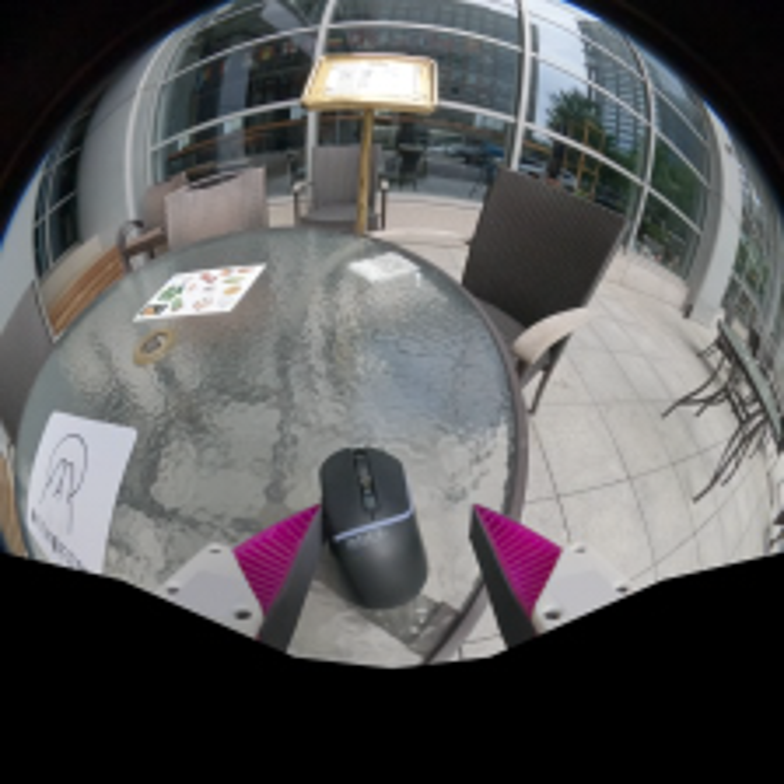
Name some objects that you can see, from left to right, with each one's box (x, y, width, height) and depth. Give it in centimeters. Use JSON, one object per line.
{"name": "white paper", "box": [133, 266, 133, 56], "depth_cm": 40.7}
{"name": "brown wicker chair", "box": [164, 168, 106, 84], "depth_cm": 100.7}
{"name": "black metal chair", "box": [287, 150, 17, 39], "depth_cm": 212.3}
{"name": "brown wicker chair", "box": [294, 144, 94, 87], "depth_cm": 184.6}
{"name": "white paper", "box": [350, 252, 70, 32], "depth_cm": 47.4}
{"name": "black metal chair", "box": [399, 144, 25, 45], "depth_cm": 216.0}
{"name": "black metal chair", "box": [462, 168, 164, 245], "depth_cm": 84.7}
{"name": "black metal chair", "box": [469, 154, 31, 49], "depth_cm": 216.7}

